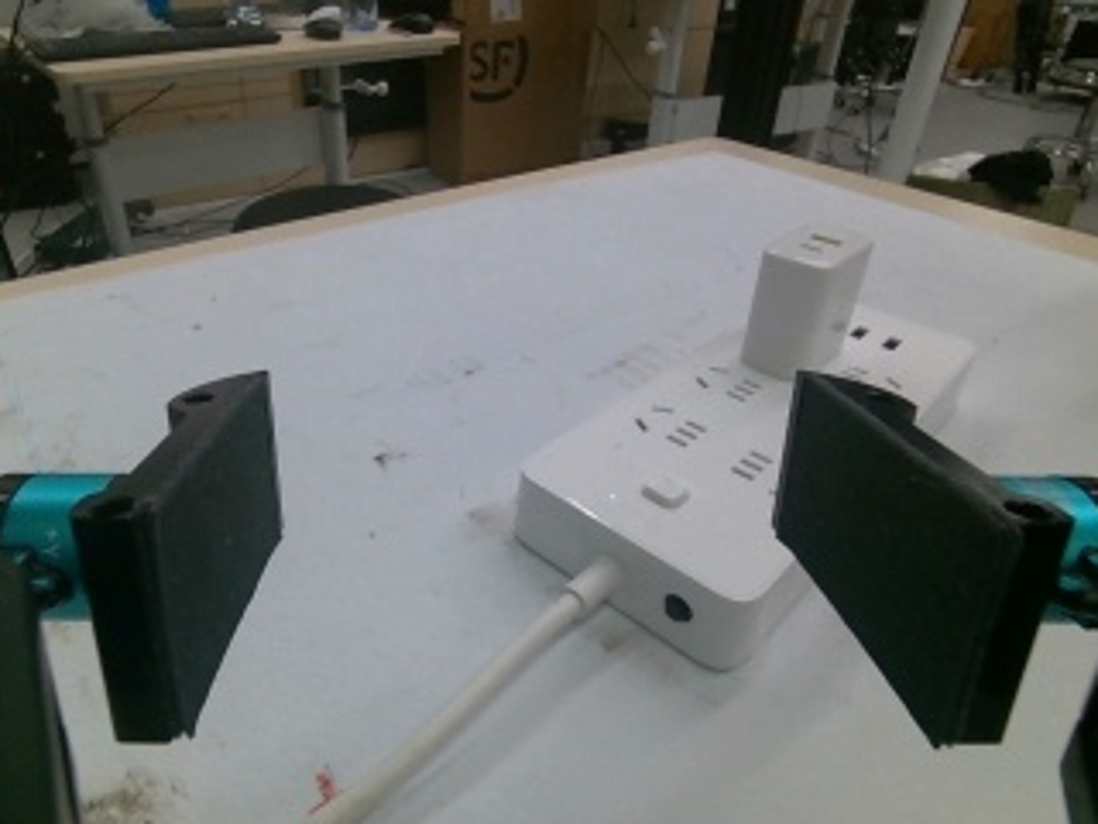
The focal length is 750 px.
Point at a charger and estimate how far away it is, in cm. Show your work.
Location: (808, 300)
Opposite edges: (779, 379), (824, 231)
Apparent size = √((824 - 779)² + (379 - 231)²) = 155 px
Actual size ≈ 6.0 cm
Distance = focal length · actual size / apparent size = 750 · 6.0 / 155 = 29.0 cm
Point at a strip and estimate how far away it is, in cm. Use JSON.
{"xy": [749, 489], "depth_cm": 24.1}
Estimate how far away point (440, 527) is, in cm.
26.9
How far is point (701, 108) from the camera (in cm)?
221.8
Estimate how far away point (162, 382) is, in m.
0.348
